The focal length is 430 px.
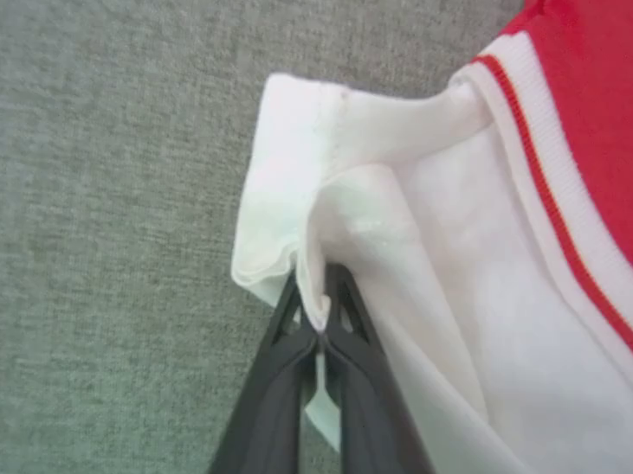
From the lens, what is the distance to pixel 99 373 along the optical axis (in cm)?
9.4

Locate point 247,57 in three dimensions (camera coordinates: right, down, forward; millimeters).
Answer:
(-15, -39, 93)

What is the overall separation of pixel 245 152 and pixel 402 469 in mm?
67

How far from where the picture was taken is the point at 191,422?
0.323 ft

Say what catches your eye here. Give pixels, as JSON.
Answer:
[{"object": "white sleeve", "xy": [443, 278]}]

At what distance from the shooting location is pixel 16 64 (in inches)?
3.46

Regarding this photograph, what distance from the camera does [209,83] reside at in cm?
9.2

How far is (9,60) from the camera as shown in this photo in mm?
88

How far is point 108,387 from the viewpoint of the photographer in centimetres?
9.5

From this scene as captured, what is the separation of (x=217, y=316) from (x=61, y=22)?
7.1 cm

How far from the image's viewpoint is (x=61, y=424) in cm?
9.5

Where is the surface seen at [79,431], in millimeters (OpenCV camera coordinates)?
(-51, 42, 95)

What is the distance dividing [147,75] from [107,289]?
0.046 meters

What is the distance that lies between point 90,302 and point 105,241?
0.043ft

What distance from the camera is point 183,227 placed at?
0.306ft
